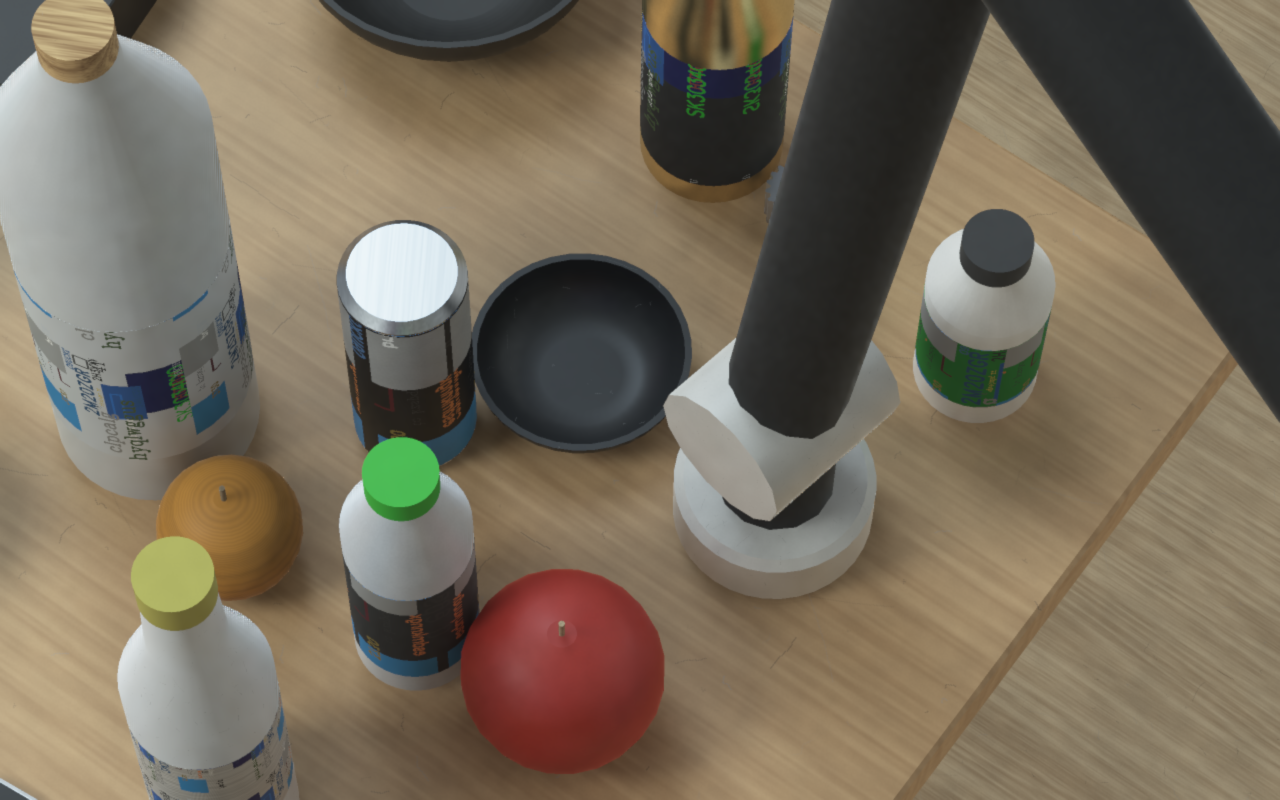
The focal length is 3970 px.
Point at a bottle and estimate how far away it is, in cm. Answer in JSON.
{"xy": [200, 687], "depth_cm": 147.9}
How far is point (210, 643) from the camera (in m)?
1.461
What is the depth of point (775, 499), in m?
1.581
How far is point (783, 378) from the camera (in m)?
1.523
